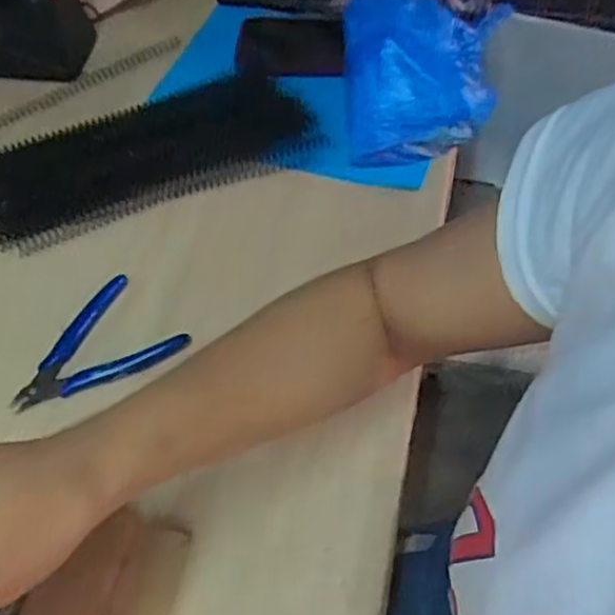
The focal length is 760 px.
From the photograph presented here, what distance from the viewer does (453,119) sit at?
2.134 feet

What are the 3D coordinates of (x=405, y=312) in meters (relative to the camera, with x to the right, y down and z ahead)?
(0.052, 0.002, 0.401)

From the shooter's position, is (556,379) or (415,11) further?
(415,11)

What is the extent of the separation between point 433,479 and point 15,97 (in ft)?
3.610

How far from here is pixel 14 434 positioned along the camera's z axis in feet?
1.749

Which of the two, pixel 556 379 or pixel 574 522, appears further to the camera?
pixel 556 379

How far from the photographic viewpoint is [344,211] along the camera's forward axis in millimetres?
669

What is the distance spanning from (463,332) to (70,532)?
212mm

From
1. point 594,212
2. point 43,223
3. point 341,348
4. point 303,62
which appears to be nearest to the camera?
point 594,212

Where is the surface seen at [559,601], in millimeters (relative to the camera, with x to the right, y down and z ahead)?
(84, 98, 249)

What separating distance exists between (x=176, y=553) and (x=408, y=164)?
0.384 m

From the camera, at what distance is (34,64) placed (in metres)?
0.790

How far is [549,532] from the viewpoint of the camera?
0.257 m

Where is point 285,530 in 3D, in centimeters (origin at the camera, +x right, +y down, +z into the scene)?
(-1.4, 14.2, 48.2)

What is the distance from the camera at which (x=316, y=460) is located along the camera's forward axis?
500 millimetres

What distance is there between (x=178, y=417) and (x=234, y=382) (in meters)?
0.047

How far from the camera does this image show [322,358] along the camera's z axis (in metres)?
0.403

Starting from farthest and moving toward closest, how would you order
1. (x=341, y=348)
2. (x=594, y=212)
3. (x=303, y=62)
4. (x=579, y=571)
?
(x=303, y=62), (x=341, y=348), (x=594, y=212), (x=579, y=571)

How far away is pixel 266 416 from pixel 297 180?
34.0 cm

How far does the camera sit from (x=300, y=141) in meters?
0.684

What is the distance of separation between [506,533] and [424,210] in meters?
0.434

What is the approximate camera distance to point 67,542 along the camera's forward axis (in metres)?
0.277

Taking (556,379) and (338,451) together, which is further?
(338,451)
